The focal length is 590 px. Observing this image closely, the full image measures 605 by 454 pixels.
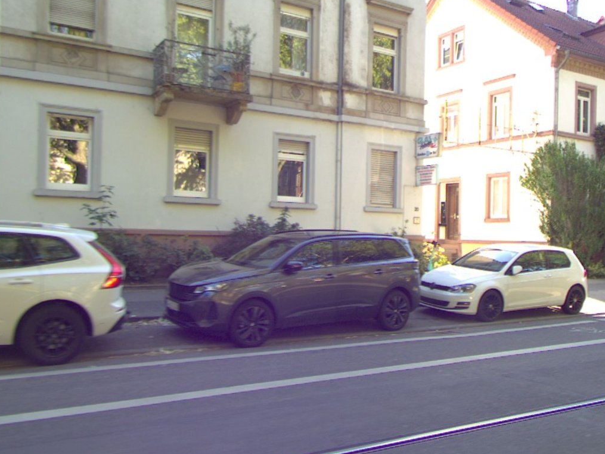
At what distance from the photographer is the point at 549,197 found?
21.6 meters

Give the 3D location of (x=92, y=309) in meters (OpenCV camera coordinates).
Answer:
(-2.64, 1.00, 7.58)

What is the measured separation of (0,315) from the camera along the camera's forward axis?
23.3ft

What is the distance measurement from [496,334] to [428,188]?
19239 mm

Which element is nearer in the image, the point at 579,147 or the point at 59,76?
the point at 59,76

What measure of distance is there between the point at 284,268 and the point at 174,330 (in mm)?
1910

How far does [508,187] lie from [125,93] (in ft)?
51.2

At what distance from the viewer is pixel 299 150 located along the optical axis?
16975 mm

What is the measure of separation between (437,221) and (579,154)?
8.18 metres

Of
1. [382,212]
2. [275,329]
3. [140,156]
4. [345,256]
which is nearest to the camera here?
[275,329]

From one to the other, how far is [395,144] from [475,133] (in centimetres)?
429

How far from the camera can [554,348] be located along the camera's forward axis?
7742mm

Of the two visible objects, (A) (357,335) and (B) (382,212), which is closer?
(A) (357,335)

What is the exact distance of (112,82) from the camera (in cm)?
1417

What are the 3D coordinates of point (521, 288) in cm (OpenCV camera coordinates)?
(458, 124, 1202)

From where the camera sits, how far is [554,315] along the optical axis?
11846 mm

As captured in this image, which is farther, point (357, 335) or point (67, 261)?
point (357, 335)

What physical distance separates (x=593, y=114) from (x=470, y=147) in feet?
16.5

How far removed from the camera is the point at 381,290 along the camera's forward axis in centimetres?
1022

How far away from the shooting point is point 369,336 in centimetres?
916

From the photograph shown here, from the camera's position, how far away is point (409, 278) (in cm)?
1043

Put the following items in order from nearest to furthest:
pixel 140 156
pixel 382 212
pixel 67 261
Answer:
pixel 67 261 → pixel 140 156 → pixel 382 212

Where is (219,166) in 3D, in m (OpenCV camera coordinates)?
(-2.17, -1.52, 15.57)
